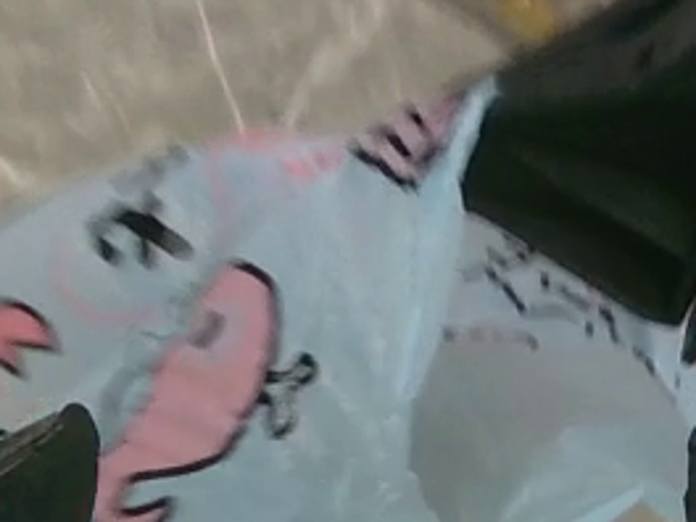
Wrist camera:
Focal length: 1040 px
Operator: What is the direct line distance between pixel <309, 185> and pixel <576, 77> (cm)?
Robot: 6.0 cm
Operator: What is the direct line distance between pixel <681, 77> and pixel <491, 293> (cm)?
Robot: 13.8 cm
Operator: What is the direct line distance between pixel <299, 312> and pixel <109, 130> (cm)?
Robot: 34.6 cm
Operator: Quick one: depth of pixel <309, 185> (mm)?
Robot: 222 mm
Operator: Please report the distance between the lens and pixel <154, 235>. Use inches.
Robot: 10.1 in
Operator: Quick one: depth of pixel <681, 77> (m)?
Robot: 0.177 m
